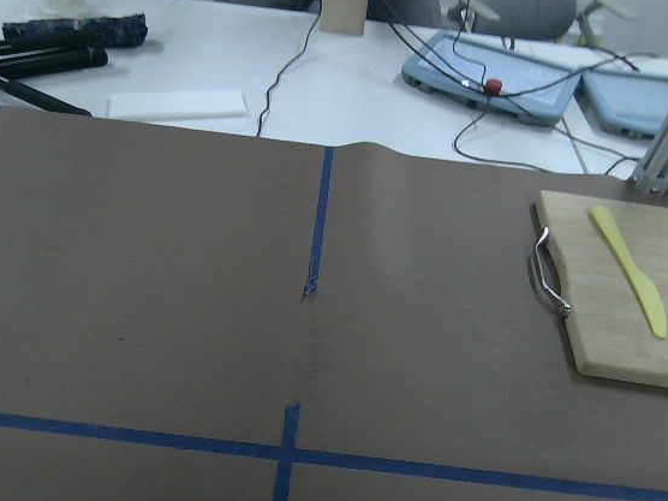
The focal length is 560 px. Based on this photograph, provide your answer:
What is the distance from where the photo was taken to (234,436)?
0.388 meters

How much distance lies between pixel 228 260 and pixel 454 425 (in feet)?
0.814

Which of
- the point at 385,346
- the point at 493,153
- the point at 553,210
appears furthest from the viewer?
the point at 493,153

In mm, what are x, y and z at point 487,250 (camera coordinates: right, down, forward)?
(155, 0, 566)

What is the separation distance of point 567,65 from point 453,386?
893 mm

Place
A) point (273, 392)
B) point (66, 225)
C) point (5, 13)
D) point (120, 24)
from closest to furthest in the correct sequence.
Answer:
1. point (273, 392)
2. point (66, 225)
3. point (120, 24)
4. point (5, 13)

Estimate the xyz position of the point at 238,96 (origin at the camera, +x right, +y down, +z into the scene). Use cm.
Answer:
(-16.1, -25.9, 94.8)

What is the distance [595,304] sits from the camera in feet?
1.628

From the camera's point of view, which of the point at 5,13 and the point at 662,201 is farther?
the point at 5,13

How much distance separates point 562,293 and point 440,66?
2.141 ft

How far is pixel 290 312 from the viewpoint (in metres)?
0.479

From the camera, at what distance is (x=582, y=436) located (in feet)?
1.367

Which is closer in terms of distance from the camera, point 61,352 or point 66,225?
point 61,352

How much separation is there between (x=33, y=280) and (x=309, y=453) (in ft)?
0.930

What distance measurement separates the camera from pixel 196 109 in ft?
2.979

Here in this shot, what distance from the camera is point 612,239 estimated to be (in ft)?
1.842

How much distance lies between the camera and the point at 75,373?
0.414 metres

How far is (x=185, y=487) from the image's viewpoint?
359 mm

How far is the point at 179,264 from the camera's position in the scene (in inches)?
20.00

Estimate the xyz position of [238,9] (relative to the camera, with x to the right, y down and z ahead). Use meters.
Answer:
(-0.209, -0.529, 1.239)

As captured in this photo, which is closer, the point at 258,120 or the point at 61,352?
the point at 61,352

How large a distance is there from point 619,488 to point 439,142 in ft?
2.064

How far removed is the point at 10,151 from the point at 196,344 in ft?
1.130
